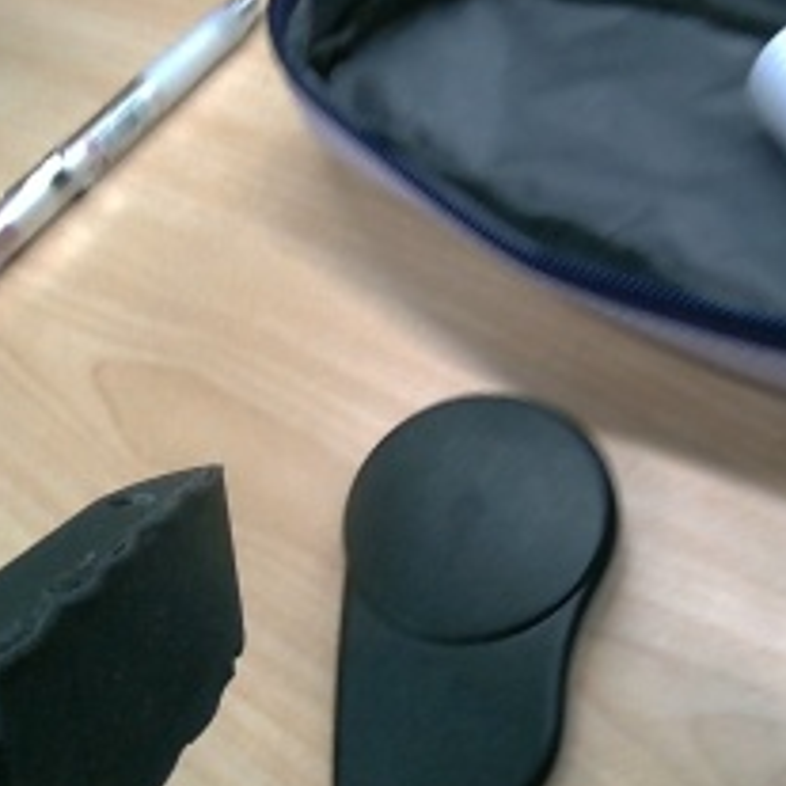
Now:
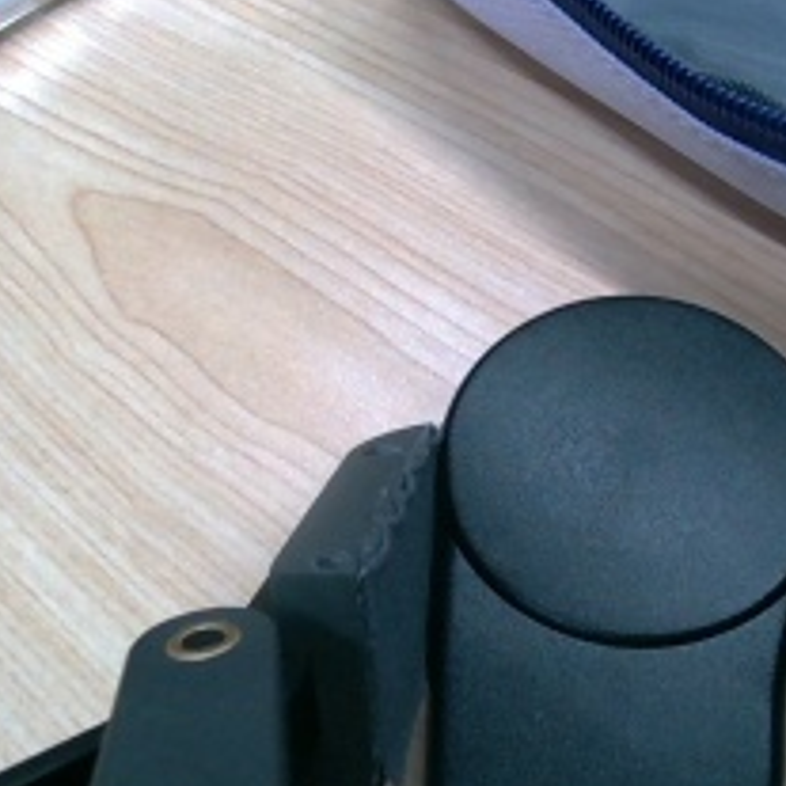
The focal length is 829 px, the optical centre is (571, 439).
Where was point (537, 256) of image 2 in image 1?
[437, 368]
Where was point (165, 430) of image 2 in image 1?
hidden
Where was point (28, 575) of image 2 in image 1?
hidden
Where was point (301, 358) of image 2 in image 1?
[268, 474]
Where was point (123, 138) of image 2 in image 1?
[124, 316]
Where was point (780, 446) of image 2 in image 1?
[580, 507]
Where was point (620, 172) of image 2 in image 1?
[498, 289]
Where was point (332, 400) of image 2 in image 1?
[292, 503]
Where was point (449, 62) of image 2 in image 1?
[364, 214]
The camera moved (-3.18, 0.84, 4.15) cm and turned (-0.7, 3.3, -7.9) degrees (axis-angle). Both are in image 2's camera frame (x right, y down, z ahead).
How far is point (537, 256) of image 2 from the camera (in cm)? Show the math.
Same point in image 1: (437, 368)
Lens distortion: small
Corrected for the turn = (437, 368) rotated by (0.7, -3.3, 7.9) degrees = (399, 336)
Parallax in x = 399 - 537 = -138 px
Pixels from centre = 399 - 571 = -172 px
Depth = (focal length * move right - pixels from centre * move ahead) / parallax = (829 * (-3.18) - (-172) * 4.15) / (-138) = (-2636.22 - (-713.8)) / (-138) = -1922.42 / (-138) = 13.9 cm
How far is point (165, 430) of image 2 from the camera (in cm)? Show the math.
Same point in image 1: hidden, so can't triangulate
Estimated depth ≈ 12.2 cm
